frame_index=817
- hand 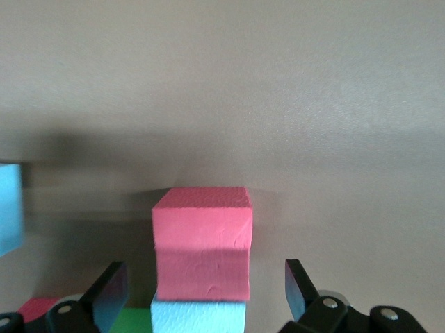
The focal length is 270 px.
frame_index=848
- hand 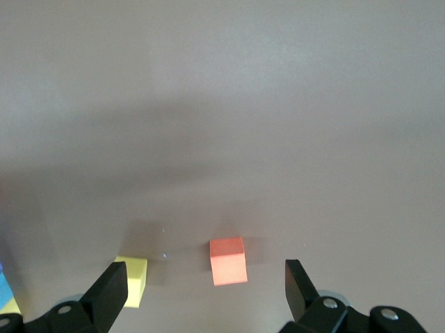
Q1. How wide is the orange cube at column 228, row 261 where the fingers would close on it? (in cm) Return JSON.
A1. {"result_cm": 6.2}

